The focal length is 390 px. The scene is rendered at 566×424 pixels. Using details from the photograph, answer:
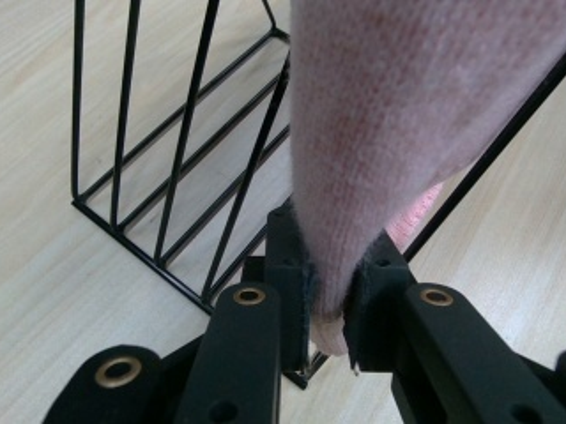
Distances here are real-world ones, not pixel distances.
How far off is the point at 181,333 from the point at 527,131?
10.44 inches

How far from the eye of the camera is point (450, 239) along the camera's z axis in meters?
0.23

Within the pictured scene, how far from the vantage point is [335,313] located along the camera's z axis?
89mm

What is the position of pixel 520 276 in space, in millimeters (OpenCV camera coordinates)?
(139, 38, 222)

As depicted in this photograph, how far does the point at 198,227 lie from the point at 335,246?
0.15 m

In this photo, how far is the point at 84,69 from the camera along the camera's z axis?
0.885 feet

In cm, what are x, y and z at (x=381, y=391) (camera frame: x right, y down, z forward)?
(4.9, 9.0, 19.0)

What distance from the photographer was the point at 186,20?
29.8cm

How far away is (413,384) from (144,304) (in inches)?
6.43

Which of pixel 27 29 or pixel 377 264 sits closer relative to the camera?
pixel 377 264

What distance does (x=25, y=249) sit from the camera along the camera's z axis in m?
0.21

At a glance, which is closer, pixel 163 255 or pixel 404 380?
pixel 404 380

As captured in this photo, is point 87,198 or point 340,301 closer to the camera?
point 340,301

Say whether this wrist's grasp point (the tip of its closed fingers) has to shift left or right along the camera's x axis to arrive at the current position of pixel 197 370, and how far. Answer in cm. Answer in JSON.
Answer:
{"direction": "left", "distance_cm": 2.2}

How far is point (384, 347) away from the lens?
8.2 cm

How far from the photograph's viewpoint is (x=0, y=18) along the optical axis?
287 millimetres

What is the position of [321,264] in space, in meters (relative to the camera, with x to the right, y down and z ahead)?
(0.008, 0.011, 0.083)

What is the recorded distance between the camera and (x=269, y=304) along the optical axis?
2.77 inches

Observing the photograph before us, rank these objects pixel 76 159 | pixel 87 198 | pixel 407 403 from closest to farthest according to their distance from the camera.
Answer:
pixel 407 403
pixel 76 159
pixel 87 198

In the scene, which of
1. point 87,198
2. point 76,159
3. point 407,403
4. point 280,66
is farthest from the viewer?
point 280,66

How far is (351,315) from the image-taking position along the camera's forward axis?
84mm

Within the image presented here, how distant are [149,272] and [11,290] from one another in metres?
0.07

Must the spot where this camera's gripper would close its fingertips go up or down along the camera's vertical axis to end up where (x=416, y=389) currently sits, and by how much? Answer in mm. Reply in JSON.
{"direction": "down", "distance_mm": 24}

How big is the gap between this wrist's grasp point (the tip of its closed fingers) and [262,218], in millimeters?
115

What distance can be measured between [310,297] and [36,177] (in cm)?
21.4

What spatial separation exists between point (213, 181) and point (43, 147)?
10.9 cm

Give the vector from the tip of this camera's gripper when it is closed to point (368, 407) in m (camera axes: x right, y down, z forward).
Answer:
(0.032, 0.088, 0.074)
